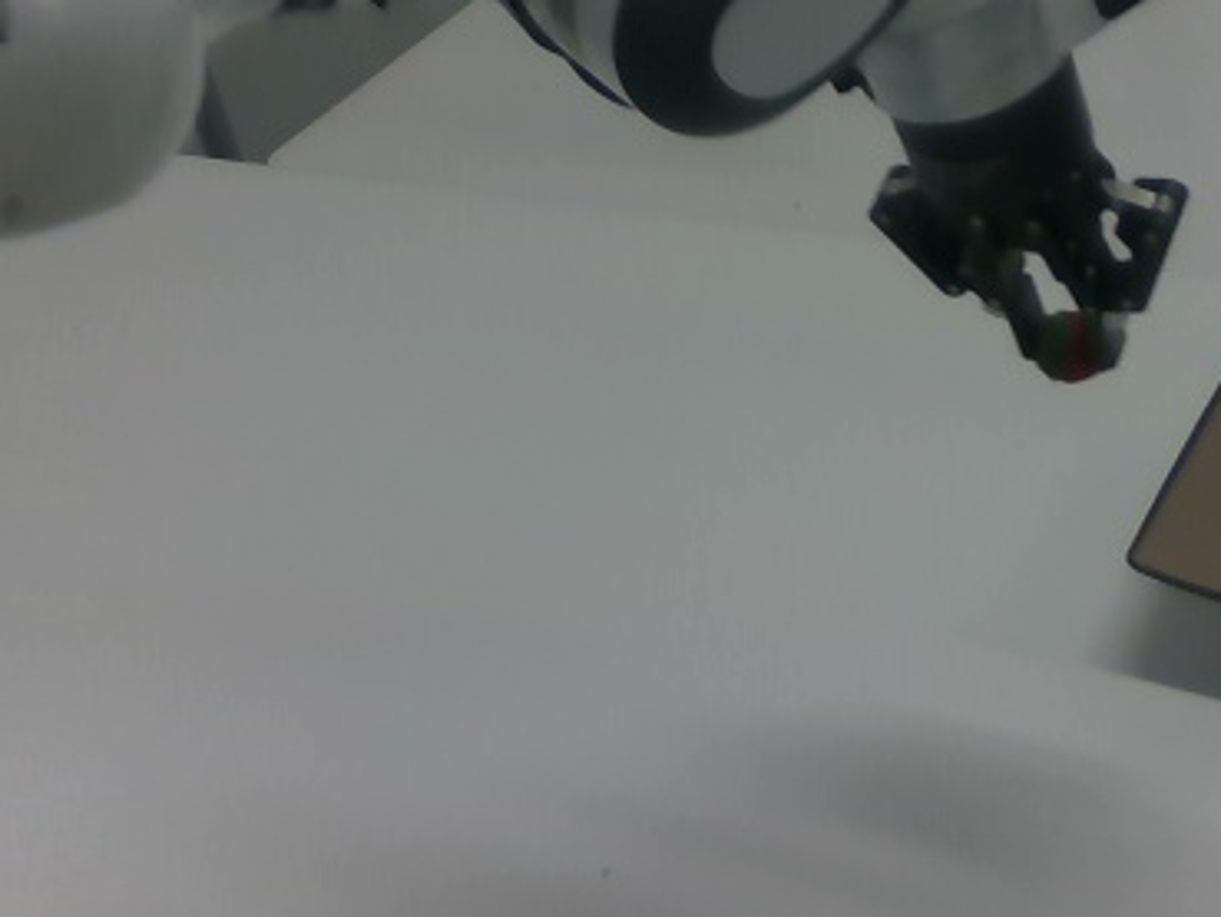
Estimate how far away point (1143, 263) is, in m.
0.811
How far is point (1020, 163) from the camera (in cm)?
76.8
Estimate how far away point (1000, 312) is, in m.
0.887
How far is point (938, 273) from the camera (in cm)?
87.3
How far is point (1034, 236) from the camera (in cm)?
81.4
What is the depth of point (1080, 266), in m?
0.830
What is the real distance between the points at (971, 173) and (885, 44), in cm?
7.5
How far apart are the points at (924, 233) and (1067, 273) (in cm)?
6.8
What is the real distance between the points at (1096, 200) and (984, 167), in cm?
5.8
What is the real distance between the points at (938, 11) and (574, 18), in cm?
13.1
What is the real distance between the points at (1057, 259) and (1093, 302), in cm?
3.3
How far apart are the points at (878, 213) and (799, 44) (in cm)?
20.9
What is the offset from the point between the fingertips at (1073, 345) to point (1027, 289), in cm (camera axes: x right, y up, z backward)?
-2.2, 2.5, 1.3
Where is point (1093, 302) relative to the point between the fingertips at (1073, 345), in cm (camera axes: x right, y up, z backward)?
0.0, 1.8, 5.2
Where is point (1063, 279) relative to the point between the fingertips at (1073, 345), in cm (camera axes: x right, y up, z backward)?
-1.5, 2.8, 6.4
